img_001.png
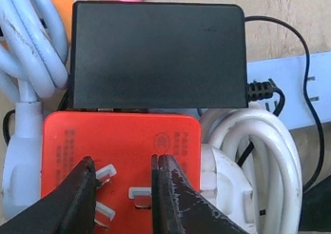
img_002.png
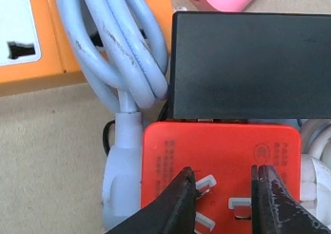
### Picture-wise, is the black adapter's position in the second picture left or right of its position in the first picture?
right

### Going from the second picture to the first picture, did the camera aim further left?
no

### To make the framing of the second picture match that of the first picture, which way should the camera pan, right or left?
right

